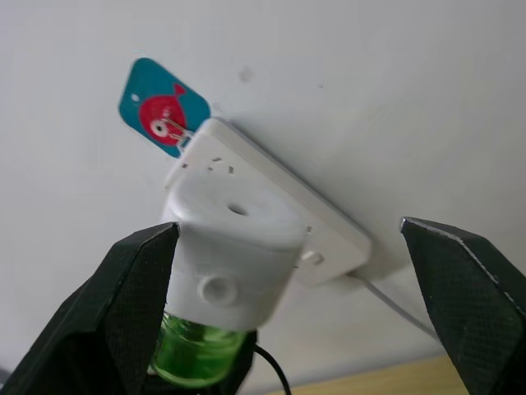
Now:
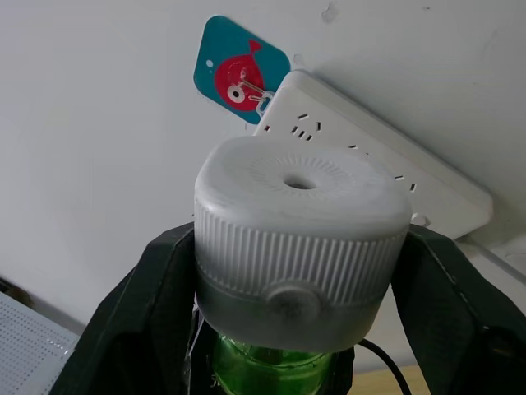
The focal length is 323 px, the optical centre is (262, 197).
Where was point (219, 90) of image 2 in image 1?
[143, 122]
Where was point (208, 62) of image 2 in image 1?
[133, 96]
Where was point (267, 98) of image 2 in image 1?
[188, 137]
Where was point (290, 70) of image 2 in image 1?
[209, 116]
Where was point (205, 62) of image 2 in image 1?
[131, 95]
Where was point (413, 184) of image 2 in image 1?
[310, 227]
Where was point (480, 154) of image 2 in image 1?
[363, 204]
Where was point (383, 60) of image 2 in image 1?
[290, 119]
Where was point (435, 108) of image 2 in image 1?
[329, 163]
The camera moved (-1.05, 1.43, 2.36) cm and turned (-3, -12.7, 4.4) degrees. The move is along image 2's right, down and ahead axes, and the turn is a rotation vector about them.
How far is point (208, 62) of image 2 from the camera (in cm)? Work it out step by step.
Same point in image 1: (133, 96)
Lens distortion: small
With the camera's turn undone = (133, 96) rotated by (3, 12.7, -4.4) degrees = (201, 91)
Shift in y = 91 - 62 = 29 px
Pixels from centre = 91 - 197 = -106 px
Depth = (focal length * move down - pixels from centre * move ahead) / shift = (323 * 1.43 - (-106) * 2.36) / 29 = (461.89 - (-250.16)) / 29 = 712.05 / 29 = 24.6 cm
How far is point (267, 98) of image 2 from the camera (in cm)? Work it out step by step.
Same point in image 1: (188, 137)
Lens distortion: small
With the camera's turn undone = (188, 137) rotated by (3, 12.7, -4.4) degrees = (255, 124)
Shift in y = 124 - 98 = 26 px
Pixels from centre = 124 - 197 = -73 px
Depth = (focal length * move down - pixels from centre * move ahead) / shift = (323 * 1.43 - (-73) * 2.36) / 26 = (461.89 - (-172.28)) / 26 = 634.17 / 26 = 24.4 cm
